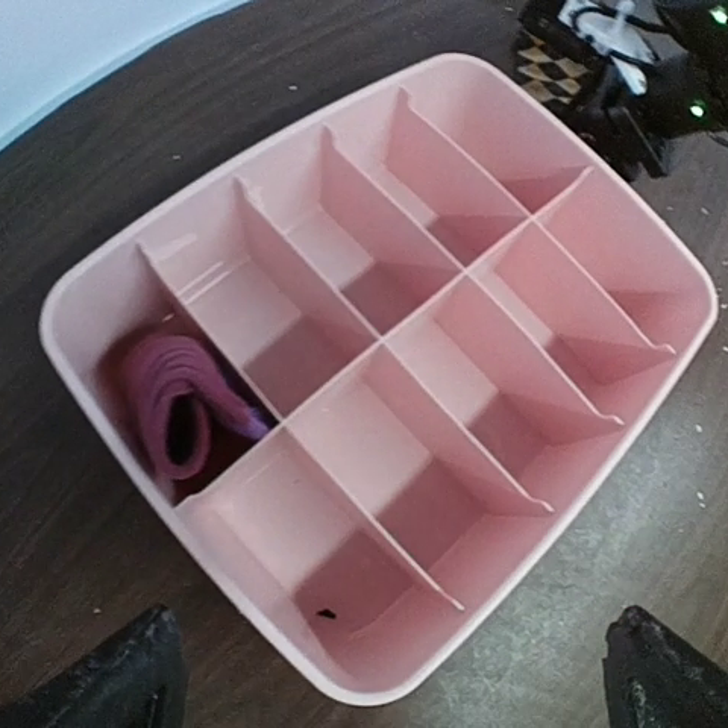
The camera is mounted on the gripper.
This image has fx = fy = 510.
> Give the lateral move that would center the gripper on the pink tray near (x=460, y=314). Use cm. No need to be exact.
Should be 4 centimetres right.
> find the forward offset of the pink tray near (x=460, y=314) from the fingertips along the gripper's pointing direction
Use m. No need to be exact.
I'd say 0.21 metres.
